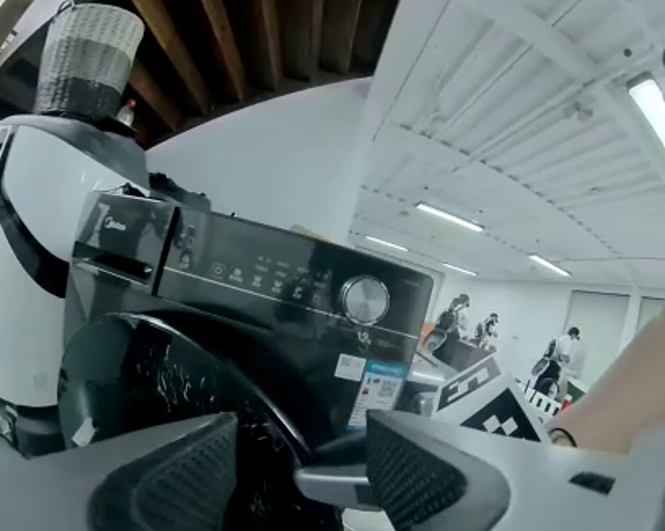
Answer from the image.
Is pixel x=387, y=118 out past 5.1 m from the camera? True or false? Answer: false
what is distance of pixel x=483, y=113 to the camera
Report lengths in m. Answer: 1.978 m
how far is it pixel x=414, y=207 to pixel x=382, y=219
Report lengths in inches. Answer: 39.7 in
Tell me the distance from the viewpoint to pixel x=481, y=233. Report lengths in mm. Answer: 4435 mm
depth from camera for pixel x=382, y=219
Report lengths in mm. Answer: 5234 mm
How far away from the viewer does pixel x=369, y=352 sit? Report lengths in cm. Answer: 33.0 cm
